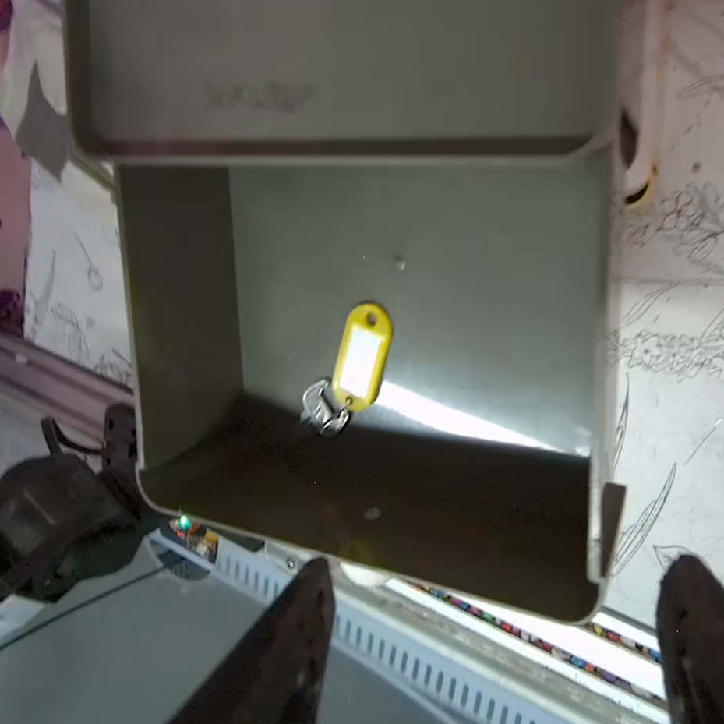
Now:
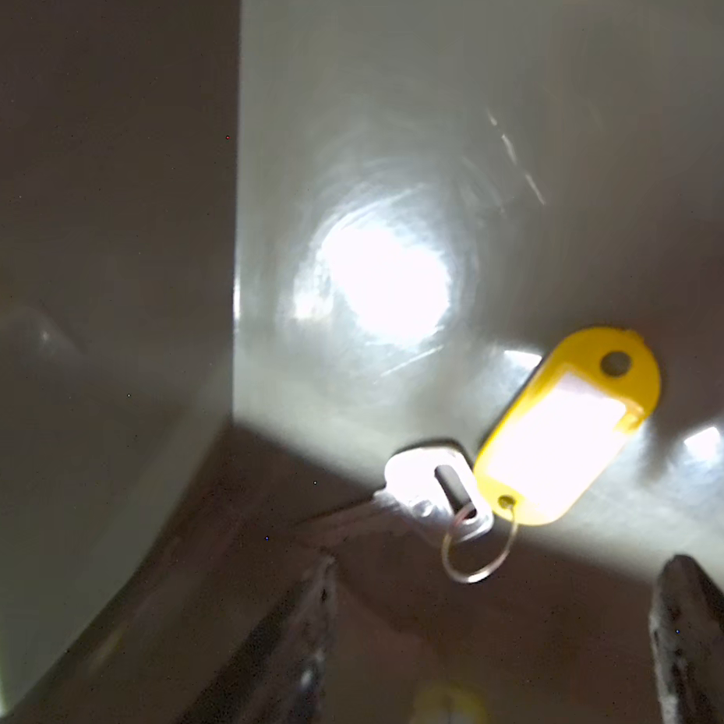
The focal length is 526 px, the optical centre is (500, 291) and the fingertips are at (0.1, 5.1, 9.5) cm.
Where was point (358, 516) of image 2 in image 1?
[300, 430]
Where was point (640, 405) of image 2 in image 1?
[385, 336]
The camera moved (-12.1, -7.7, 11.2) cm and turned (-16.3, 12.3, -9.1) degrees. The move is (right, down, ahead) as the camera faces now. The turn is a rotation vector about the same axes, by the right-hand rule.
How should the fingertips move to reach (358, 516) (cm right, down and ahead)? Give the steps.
Match in image 1: (300, 430)
Lens distortion: small
With the camera's turn undone = (300, 430) rotated by (16.3, -12.3, 9.1) degrees = (155, 239)
Disparity in y = 239 - 516 = -277 px
Pixels from centre = 239 - 291 = -52 px
Depth = (focal length · move down - pixels from centre · move ahead) / disparity = (526 · (-7.7) - (-52) · 11.2) / (-277) = (-4050.2 - (-582.4)) / (-277) = -3467.8 / (-277) = 12.5 cm
Right of the camera ≈ -3.4 cm
Down from the camera ≈ 5.0 cm
Offset = (right, down, depth) - fingertips = (-3.4, 5.0, 12.5) - (0.1, 5.1, 9.5) = (-3.5, -0.1, 3.0) cm
If I closed now, would that point be between the fingertips? no
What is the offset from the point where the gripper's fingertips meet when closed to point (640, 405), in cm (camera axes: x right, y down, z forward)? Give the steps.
Match in image 1: (385, 336)
Lens distortion: small
With the camera's turn undone = (385, 336) rotated by (16.3, -12.3, 9.1) degrees = (261, 152)
Disparity in x = 261 - 640 = -379 px
Pixels from centre = 261 - 500 = -239 px
Depth = (focal length · move right - pixels from centre · move ahead) / disparity = (526 · (-12.1) - (-239) · 11.2) / (-379) = (-6364.6 - (-2676.8)) / (-379) = -3687.8 / (-379) = 9.7 cm
Right of the camera = (x - centre x) · depth / focal length = (640 - 500) · 9.7 / 526 = 2.6 cm
Down from the camera = (y - centre y) · depth / focal length = (405 - 291) · 9.7 / 526 = 2.1 cm
Offset = (right, down, depth) - fingertips = (2.6, 2.1, 9.7) - (0.1, 5.1, 9.5) = (2.5, -3.0, 0.2) cm
If I closed now, would that point be between the fingertips? no
